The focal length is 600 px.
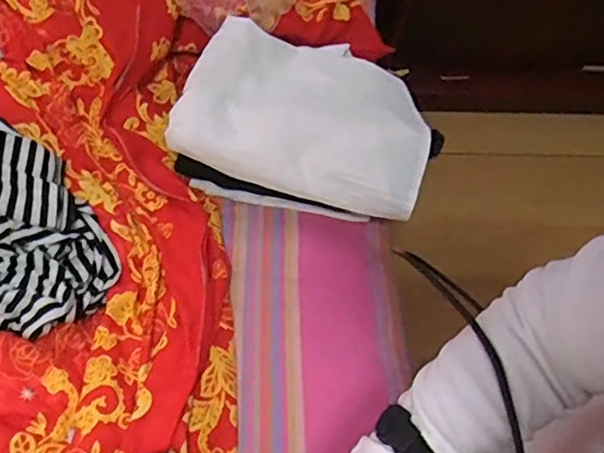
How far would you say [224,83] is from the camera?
0.873 metres

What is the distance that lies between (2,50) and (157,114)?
25.0 centimetres

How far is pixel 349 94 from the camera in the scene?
90.4 cm

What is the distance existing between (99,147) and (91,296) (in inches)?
10.51

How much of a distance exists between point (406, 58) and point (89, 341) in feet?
3.380

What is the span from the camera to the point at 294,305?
832 millimetres

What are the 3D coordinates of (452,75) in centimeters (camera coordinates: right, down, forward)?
(34.3, -35.3, 147.2)

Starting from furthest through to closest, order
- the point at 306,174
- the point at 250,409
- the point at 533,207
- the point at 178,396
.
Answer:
the point at 533,207 → the point at 306,174 → the point at 250,409 → the point at 178,396

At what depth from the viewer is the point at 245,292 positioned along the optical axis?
0.839 metres

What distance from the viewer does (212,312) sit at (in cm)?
77.0

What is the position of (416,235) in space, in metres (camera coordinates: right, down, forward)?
(0.267, 0.024, 1.483)

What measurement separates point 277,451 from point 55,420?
10.43 inches

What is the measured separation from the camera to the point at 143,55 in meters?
0.902

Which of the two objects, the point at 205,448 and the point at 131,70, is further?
the point at 131,70

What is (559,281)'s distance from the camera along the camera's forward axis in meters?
0.395

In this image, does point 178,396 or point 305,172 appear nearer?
point 178,396

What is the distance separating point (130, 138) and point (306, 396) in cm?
47.1

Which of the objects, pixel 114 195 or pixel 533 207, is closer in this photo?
pixel 114 195

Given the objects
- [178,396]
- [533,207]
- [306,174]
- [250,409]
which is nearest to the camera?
[178,396]

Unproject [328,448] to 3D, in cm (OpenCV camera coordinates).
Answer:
(2.9, 26.5, 71.4)

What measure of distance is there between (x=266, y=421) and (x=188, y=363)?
126mm

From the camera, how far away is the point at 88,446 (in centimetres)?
63.1

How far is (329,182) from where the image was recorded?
34.13 inches
